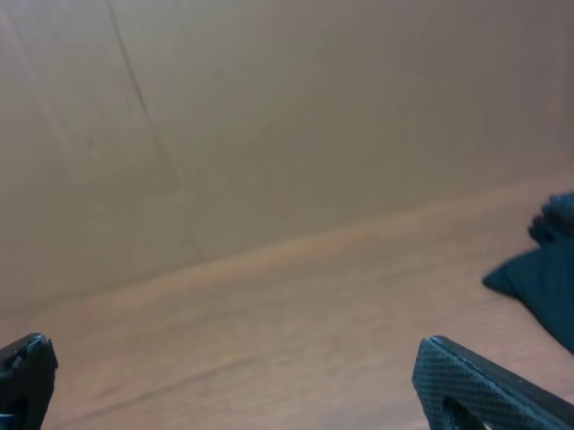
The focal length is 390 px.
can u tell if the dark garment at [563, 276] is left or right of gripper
My answer: right.
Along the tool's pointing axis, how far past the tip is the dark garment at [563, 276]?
About 24.3 centimeters.
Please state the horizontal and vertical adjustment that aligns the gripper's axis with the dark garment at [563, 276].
Go 31.6 centimeters to the right and 13.8 centimeters down.
